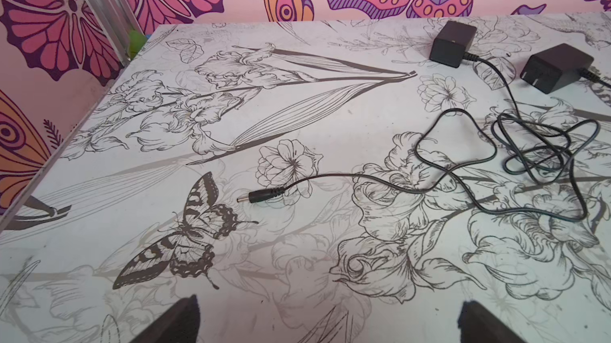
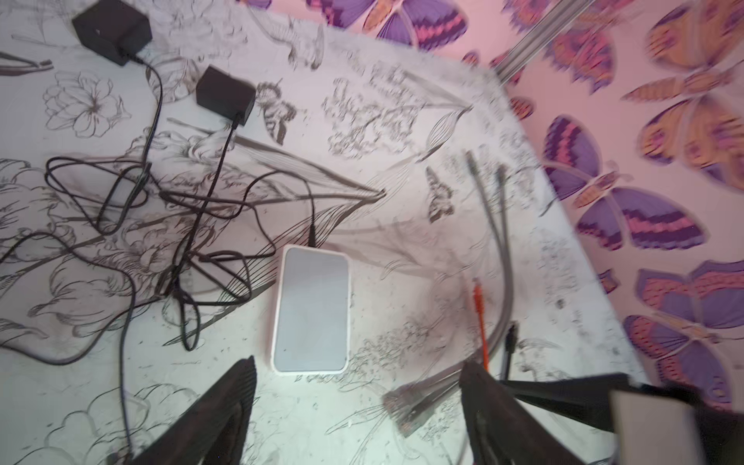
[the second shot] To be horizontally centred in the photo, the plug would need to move right.
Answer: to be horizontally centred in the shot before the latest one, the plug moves left.
